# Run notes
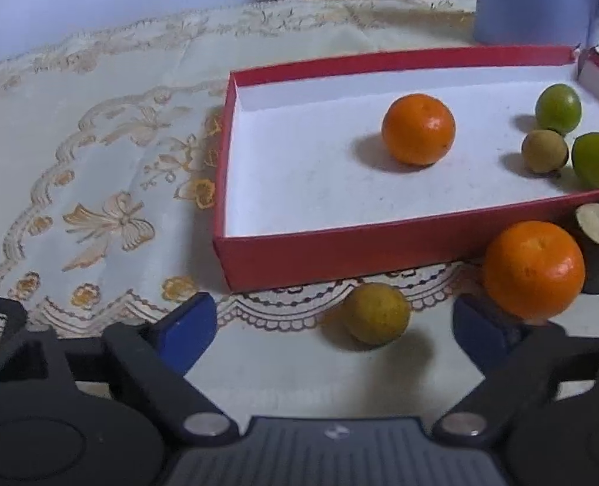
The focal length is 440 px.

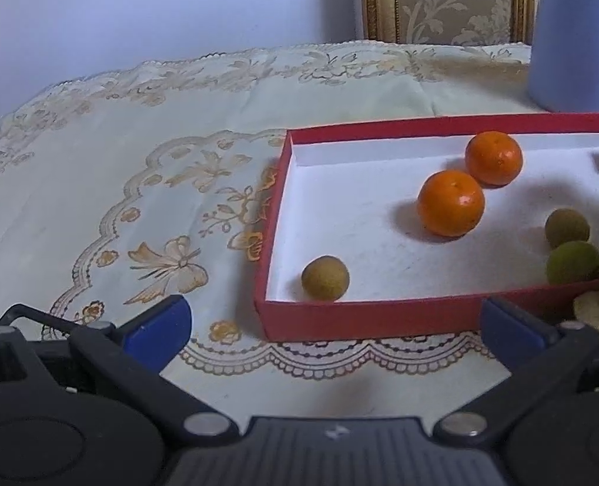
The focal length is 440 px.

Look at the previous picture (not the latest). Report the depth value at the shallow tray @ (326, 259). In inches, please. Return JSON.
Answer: {"answer_in": 7.4}
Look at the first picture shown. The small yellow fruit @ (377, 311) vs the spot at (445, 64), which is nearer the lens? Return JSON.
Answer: {"answer": "small yellow fruit @ (377, 311)"}
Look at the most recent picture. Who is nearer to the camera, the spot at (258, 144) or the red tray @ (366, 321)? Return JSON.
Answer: {"answer": "red tray @ (366, 321)"}
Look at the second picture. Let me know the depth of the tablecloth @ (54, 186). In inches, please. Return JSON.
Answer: {"answer_in": 16.2}
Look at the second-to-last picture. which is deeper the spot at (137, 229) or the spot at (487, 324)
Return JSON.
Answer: {"answer": "spot at (137, 229)"}
